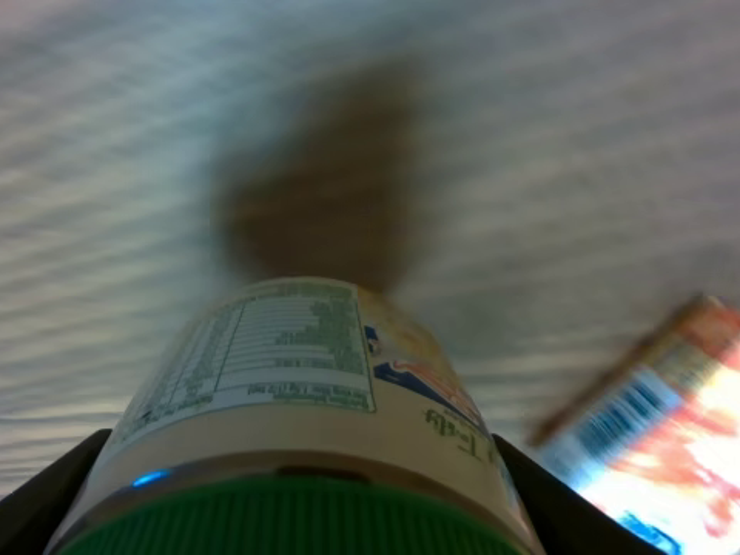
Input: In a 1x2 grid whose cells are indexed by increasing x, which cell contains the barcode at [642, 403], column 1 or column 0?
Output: column 1
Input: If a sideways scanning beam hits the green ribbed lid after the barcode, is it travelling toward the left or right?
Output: left
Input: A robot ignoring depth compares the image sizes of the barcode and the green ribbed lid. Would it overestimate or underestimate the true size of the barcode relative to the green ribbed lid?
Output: underestimate
